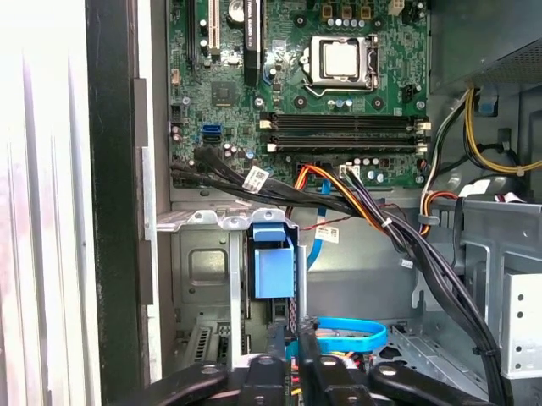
3 inches: is the blue-latched tray at pixel (273, 258) farther than that from the camera?
Yes
the depth at the motherboard at pixel (322, 76)? (Unit: inches) Tell me briefly.
Approximately 12.2 inches.
Tell me the distance from the viewpoint to point (354, 205). (Unit: inches) Tell me briefly.
It's about 10.7 inches away.
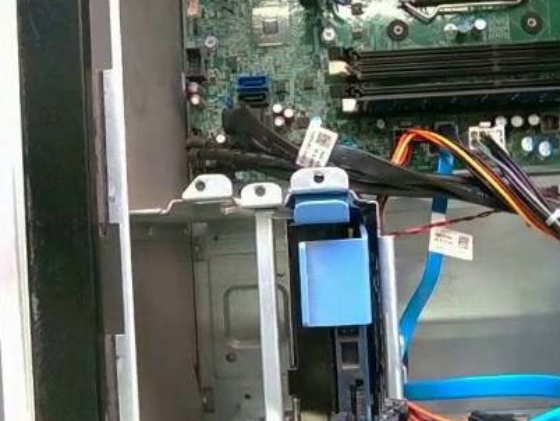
5 inches: is point (53, 317) farther than that from the camera?
Yes
the depth at point (102, 92)? (Unit: inches) Tell me briefly.
Approximately 6.5 inches.
Tell me the distance from the viewpoint to the disk at pixel (335, 280). (Unit: inches) Tell me briefly.
It's about 6.5 inches away.
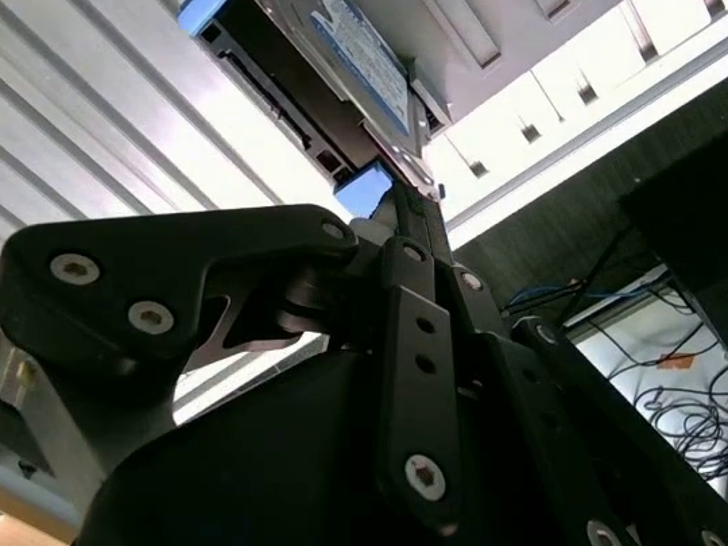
1.2 inches: is point (57, 337) farther than that from the camera?
Yes
the depth at the disk at pixel (332, 54)? (Unit: inches) Tell me briefly.
Approximately 7.2 inches.
Tell me the distance from the viewpoint to point (498, 333). (Unit: inches) Tell me briefly.
It's about 4.5 inches away.
